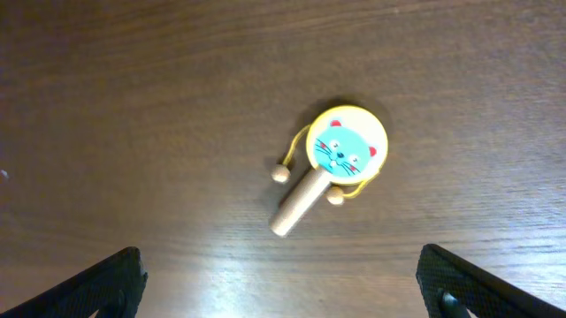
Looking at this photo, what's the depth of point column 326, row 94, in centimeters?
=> 18.8
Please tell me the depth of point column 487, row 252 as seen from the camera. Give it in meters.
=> 0.194
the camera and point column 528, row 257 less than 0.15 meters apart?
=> no
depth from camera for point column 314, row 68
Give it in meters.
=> 0.185
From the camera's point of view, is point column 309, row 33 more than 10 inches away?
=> no
